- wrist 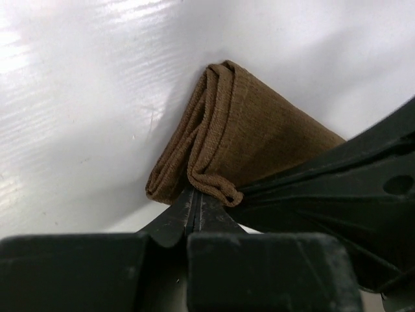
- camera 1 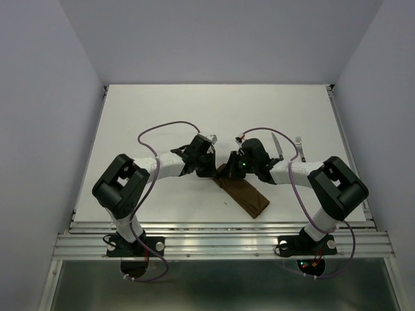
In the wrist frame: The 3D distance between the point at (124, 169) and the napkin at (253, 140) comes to 7.4 cm.
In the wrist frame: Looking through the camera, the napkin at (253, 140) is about 14.6 cm away.
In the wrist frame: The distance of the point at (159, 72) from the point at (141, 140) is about 3.7 cm.
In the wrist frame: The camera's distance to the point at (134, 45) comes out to 11.8 cm.
